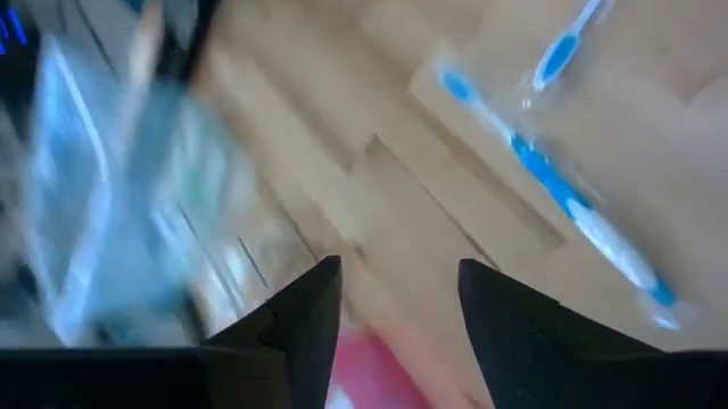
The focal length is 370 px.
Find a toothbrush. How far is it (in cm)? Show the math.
Position in the image: (600, 232)
Edges: (451, 71), (667, 308)
Size in pixels = √((667 - 451)² + (308 - 71)²) = 321 px
Real size ≈ 18.7 cm
Distance from the camera = focal length × real size / size in pixels = 370 × 18.7 / 321 = 21.6 cm
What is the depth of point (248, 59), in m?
0.393
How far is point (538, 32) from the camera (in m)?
0.218
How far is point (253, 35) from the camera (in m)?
0.385
